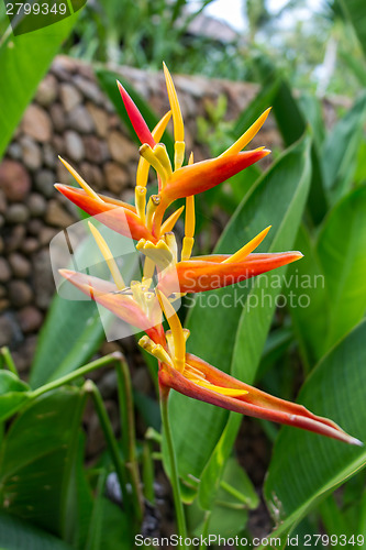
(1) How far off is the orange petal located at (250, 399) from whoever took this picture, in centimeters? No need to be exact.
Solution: I'd say 39 centimeters.
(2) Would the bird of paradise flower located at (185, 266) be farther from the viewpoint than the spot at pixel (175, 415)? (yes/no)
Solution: No.
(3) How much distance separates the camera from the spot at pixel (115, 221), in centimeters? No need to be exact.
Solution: 39 centimeters, roughly.
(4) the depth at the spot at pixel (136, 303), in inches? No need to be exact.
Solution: About 16 inches from the camera.
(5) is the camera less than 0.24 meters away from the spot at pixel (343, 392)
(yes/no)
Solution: No.
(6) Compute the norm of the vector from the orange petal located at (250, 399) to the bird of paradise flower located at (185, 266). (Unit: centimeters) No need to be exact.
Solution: The distance is about 8 centimeters.
